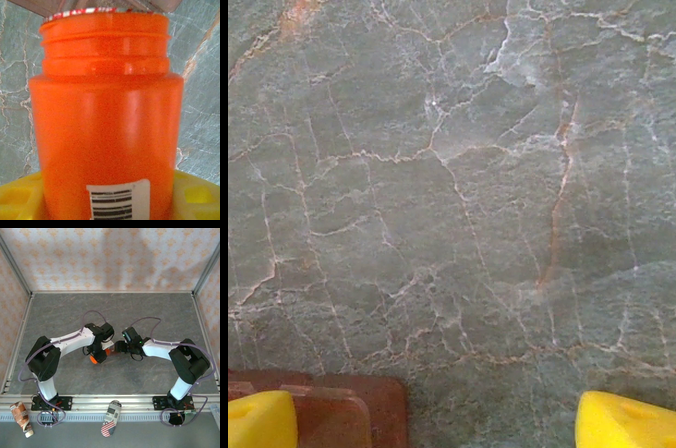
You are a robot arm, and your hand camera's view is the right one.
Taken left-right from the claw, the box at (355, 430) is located 18 millimeters to the left.
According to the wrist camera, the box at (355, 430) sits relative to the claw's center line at 3 millimeters down.
